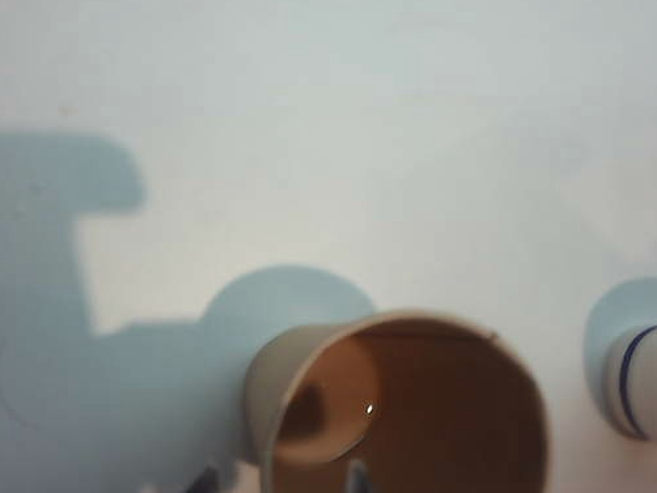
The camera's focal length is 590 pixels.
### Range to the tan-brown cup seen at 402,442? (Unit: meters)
Close to 0.207 m.

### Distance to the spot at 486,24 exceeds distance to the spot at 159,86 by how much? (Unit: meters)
I'd say 0.045 m.

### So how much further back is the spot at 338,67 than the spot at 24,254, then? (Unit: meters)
Something like 0.039 m.

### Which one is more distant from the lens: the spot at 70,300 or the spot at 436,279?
The spot at 436,279 is the farther one.

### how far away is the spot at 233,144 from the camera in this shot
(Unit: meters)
About 0.230 m from the camera.

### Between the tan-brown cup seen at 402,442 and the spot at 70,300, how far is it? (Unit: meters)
They're about 0.126 m apart.

